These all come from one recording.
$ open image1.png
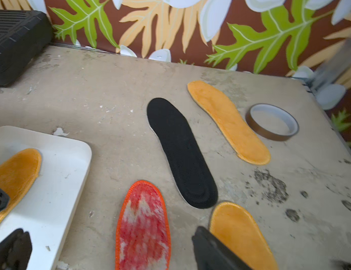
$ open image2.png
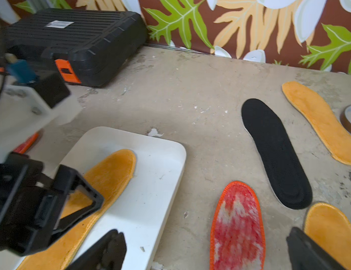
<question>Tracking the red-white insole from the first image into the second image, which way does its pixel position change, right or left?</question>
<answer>Right</answer>
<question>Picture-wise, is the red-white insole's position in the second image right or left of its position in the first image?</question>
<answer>Right</answer>
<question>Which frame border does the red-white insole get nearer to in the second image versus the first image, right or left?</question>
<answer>Right</answer>
